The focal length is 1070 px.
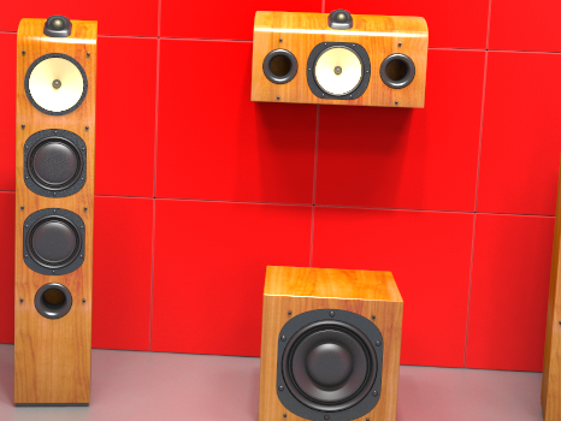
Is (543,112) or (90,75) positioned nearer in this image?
(90,75)

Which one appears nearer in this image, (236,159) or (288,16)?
(288,16)

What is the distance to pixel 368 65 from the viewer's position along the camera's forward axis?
9.96 ft

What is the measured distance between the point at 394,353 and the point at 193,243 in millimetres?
857

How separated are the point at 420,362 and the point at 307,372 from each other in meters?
0.72

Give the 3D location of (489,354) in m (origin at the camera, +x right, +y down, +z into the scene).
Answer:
(0.66, 0.45, 3.41)

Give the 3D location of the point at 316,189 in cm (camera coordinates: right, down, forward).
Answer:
(11, -7, 333)

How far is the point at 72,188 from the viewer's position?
110 inches

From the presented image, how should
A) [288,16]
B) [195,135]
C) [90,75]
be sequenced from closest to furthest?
[90,75] < [288,16] < [195,135]

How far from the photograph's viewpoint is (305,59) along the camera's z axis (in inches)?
119

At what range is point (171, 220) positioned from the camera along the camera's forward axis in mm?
3349

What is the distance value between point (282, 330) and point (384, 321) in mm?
264

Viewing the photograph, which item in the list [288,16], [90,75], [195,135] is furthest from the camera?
[195,135]

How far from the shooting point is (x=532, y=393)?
3204 mm

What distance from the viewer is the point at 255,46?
3.03m

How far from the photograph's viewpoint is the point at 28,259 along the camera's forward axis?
2.80 m

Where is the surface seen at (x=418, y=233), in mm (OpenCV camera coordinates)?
(428, 73, 3347)

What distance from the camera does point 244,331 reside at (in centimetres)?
340

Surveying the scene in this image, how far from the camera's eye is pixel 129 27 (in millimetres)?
3253

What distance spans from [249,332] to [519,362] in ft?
2.80

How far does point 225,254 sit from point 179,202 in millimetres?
218

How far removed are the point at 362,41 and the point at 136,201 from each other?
2.88ft
